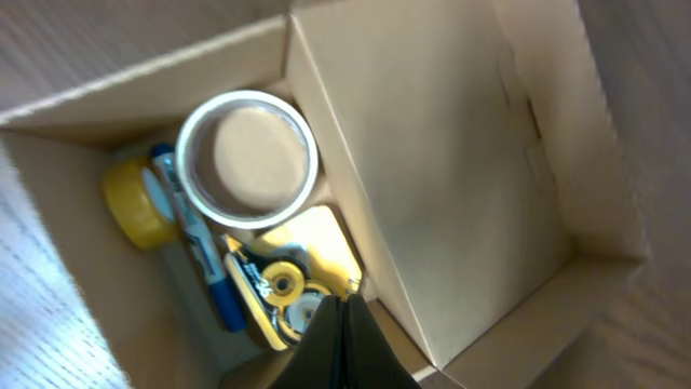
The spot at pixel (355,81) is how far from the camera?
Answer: 17 cm.
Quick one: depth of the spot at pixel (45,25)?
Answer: 23 cm.
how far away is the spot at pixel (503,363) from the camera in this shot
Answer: 17 cm.
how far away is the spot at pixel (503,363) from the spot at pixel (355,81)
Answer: 16 cm.
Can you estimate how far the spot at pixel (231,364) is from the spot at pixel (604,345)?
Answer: 33 cm.
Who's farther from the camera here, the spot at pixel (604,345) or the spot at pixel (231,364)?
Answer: The spot at pixel (604,345).
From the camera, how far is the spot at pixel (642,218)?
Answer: 32 cm.
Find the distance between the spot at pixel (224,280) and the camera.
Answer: 24 cm.
